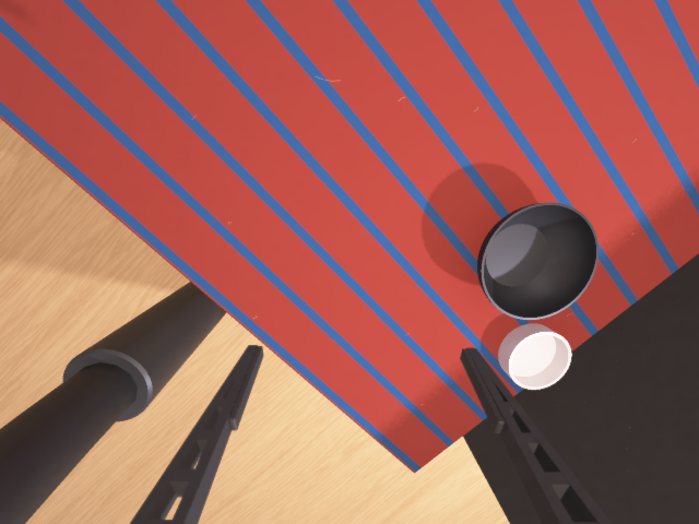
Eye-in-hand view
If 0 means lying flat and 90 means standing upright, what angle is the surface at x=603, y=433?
90 deg.
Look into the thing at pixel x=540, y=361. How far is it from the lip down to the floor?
1.9 centimetres.
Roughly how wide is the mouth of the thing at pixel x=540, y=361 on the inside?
6.7 centimetres.
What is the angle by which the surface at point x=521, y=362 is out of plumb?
90 deg.
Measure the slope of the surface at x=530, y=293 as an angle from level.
46 deg.
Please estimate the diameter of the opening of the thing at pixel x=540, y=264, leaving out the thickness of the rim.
11.3 centimetres.
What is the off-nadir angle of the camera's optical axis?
14 deg.
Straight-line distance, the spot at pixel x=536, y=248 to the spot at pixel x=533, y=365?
14.8 centimetres.
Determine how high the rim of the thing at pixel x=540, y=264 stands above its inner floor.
3.6 centimetres.
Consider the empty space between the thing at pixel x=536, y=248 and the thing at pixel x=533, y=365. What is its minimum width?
3.2 centimetres.
